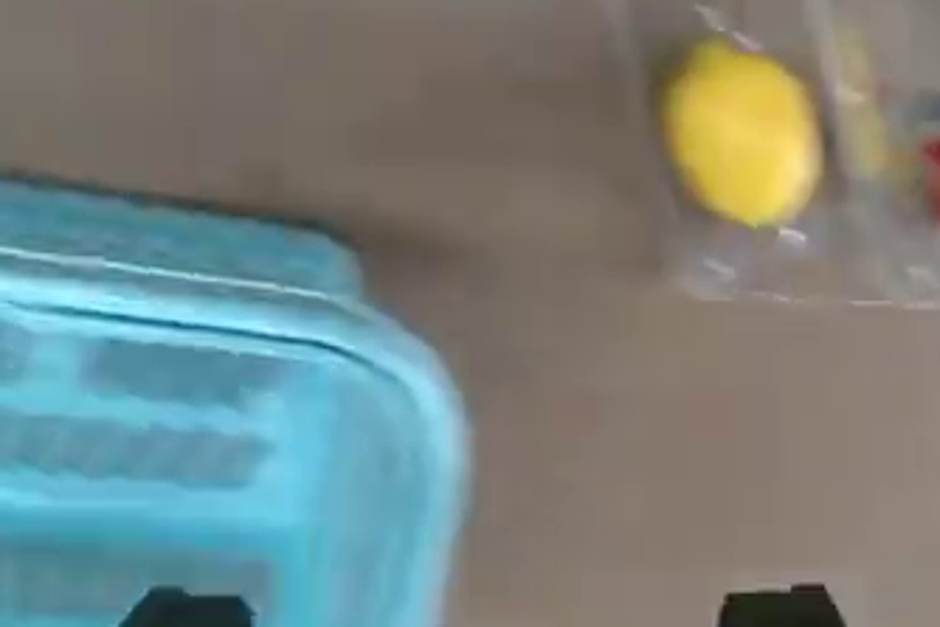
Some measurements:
- How much is the width of the small yellow fruit (inches)? No need to be exact. Write numbers in words.
- three inches
- Guess how far the small yellow fruit is from the lens. Give it in inches. No need to be exact. Write numbers in words.
- nineteen inches
